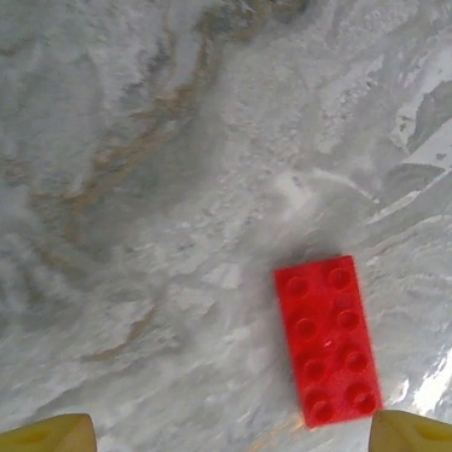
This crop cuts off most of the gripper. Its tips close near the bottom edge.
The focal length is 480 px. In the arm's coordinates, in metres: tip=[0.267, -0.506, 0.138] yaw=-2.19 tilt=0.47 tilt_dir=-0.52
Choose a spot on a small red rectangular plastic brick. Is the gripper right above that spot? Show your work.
Small red rectangular plastic brick: pixel (326, 342)
Where the gripper would land: (242, 349)
Gap right in the image ≈ 0.033 m
Gap up in the image ≈ 0.006 m
Image right, in the arm's axes = (cos(yaw), sin(yaw)) = (cos(-2.19), sin(-2.19)) = (-0.580, -0.814)
Image up, in the arm's axes = (-sin(yaw), cos(yaw)) = (0.814, -0.580)
Move = gap right × image right + gap up × image up = 0.033 × (-0.580, -0.814) + 0.006 × (0.814, -0.580) = (-0.014, -0.030) m
Goal = tip + move = (0.267, -0.506) + (-0.014, -0.030) = (0.253, -0.536) m
Length of the move = √((-0.014)² + (-0.030)²) = 0.033 m
Lined up (within 0.02 m)? 0.033 ≥ 0.02, so no
